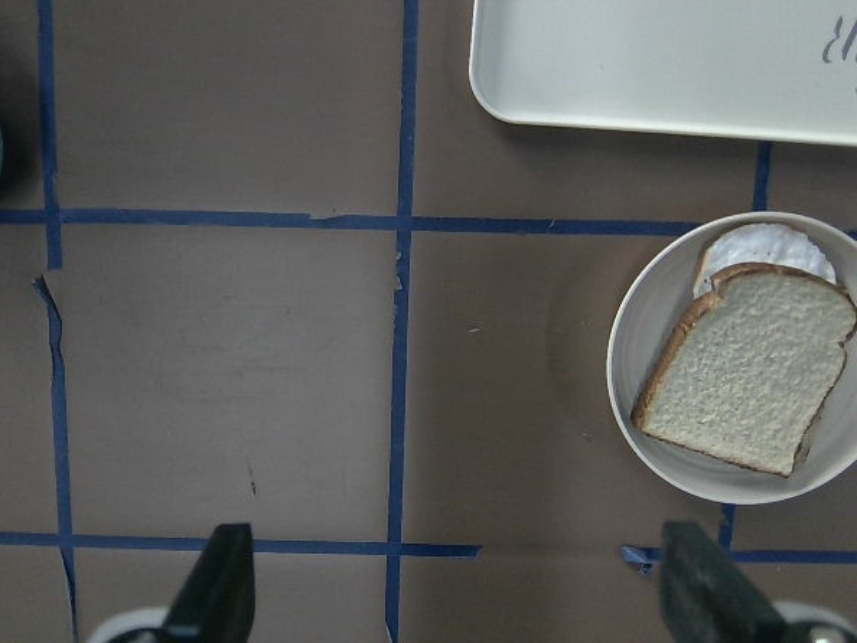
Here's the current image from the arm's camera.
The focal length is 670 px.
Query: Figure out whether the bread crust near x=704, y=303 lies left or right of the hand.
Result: right
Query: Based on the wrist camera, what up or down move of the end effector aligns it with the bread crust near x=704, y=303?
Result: up: 2.8 centimeters
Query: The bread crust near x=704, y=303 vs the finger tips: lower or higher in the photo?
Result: higher
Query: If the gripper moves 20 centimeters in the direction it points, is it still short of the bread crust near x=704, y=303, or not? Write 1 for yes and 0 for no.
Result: 1
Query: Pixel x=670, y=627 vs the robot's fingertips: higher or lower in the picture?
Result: lower
